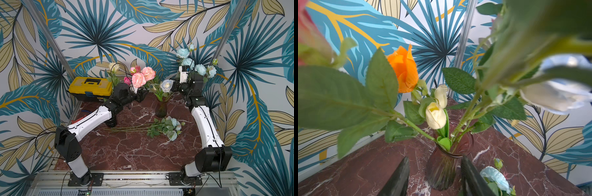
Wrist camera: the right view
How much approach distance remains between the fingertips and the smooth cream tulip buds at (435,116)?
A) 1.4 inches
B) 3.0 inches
B)
